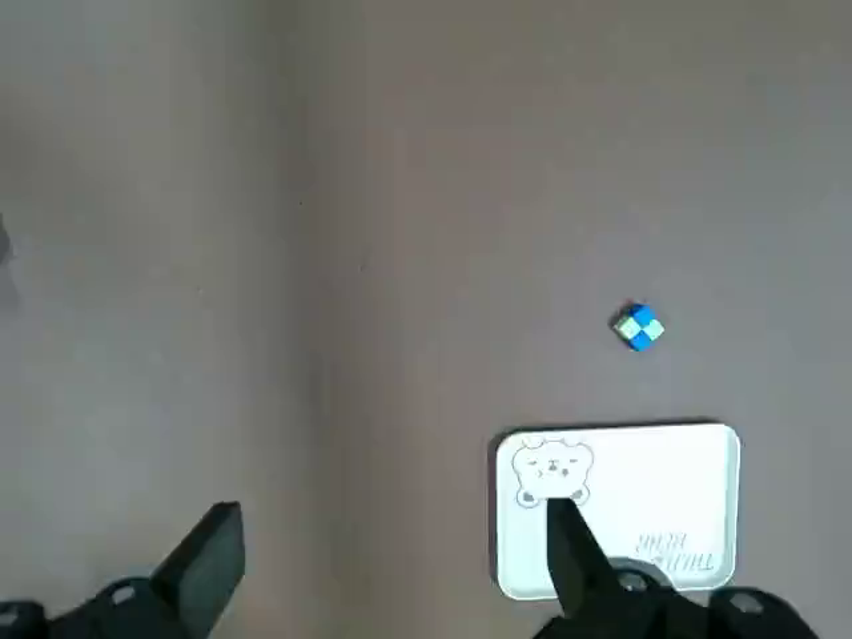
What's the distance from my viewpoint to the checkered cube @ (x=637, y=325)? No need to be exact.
61cm

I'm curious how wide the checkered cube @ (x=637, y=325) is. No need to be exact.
5cm

